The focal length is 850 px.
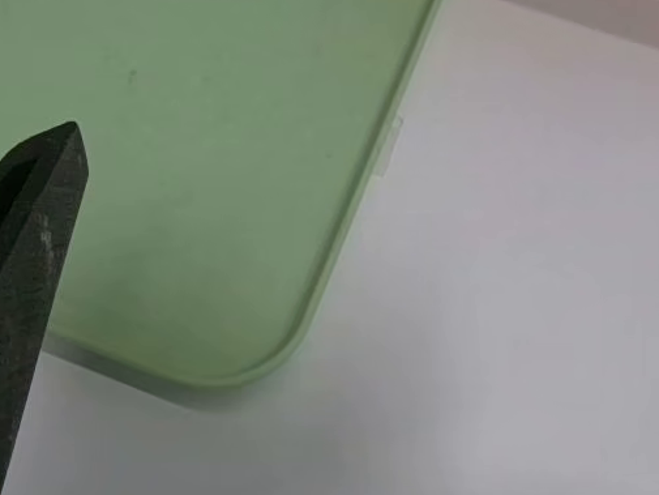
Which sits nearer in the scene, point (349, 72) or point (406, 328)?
point (406, 328)

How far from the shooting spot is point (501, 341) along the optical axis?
1.004 feet

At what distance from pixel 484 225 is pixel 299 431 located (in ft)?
0.35

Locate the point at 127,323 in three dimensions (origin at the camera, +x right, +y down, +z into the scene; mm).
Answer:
(-70, 26, 297)

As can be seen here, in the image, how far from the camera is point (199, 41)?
0.35 metres

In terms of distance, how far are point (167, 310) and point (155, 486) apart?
59mm

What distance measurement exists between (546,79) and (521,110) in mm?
22

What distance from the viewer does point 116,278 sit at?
0.997ft

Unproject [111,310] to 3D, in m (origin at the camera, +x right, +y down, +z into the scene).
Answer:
(-0.076, 0.022, 0.299)

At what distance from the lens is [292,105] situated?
34.4cm

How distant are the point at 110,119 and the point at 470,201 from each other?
0.15m

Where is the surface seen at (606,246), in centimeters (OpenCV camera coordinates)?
(10.7, -0.1, 32.8)

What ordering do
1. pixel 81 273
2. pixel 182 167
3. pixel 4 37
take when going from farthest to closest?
1. pixel 4 37
2. pixel 182 167
3. pixel 81 273

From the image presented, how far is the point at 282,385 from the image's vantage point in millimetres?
293

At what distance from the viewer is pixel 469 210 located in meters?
0.33

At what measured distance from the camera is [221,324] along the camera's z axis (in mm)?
299

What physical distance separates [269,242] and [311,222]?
18mm

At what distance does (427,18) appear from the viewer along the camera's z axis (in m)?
0.36

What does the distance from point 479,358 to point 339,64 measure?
137 millimetres

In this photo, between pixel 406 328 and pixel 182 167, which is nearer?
pixel 406 328

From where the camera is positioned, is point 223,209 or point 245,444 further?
point 223,209

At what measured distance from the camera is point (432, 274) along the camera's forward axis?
31.6 cm

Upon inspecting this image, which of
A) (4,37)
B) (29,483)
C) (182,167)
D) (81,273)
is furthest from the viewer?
(4,37)
